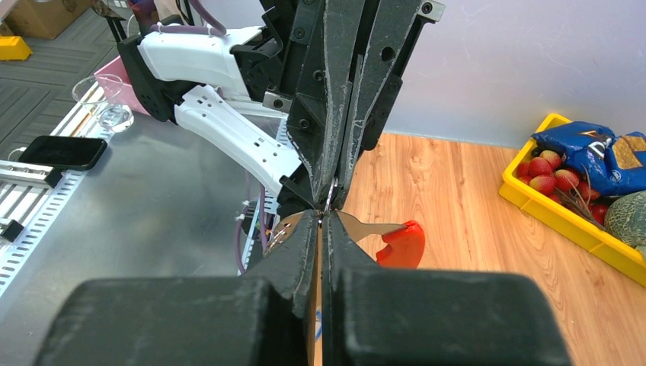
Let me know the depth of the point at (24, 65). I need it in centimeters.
211.9cm
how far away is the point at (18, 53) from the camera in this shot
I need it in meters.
2.124m
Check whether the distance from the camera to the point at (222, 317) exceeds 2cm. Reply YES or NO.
YES
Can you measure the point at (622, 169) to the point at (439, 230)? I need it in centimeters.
31.7cm
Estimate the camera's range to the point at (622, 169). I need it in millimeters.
545mm
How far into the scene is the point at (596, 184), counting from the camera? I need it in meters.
0.560m
